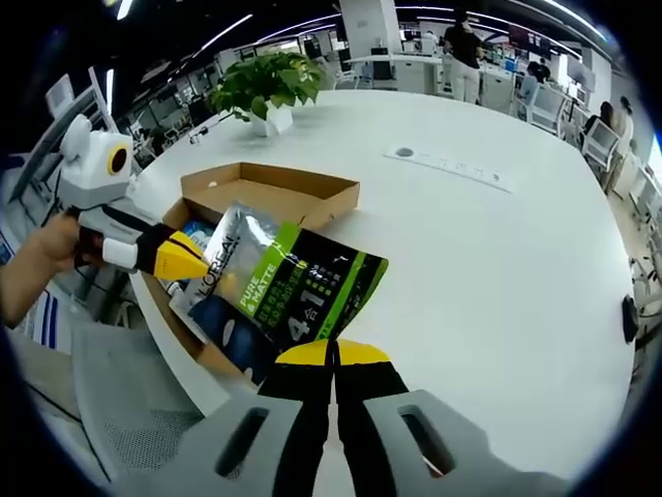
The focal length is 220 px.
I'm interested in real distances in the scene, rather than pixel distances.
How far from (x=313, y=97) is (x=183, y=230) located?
1.693ft

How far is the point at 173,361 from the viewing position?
23.7cm

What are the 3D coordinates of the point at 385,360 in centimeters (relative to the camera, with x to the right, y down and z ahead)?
(2.2, 4.8, 8.0)

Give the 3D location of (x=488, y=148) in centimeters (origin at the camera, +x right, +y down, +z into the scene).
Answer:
(39.7, -24.4, 40.8)

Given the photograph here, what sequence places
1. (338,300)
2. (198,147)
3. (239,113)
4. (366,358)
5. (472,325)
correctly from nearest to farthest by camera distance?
1. (366,358)
2. (338,300)
3. (472,325)
4. (239,113)
5. (198,147)

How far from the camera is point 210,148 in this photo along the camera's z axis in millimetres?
762

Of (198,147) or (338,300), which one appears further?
(198,147)

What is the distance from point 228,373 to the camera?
22.2cm

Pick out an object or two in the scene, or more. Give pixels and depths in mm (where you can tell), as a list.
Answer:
- potted plant (267, 88): 494 mm
- white table (486, 259): 249 mm
- brown shoe box (271, 189): 384 mm
- flat plate (450, 166): 382 mm
- grey chair (134, 404)

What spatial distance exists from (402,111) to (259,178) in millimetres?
528

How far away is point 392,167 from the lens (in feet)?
1.34

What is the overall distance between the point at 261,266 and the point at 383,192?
0.904ft

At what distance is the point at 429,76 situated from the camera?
82.11 inches

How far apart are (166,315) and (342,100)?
0.93m

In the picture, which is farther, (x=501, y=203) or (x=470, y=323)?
(x=501, y=203)

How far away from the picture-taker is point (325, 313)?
0.436 feet

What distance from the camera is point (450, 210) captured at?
1.028 ft

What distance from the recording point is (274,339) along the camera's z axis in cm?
13.7
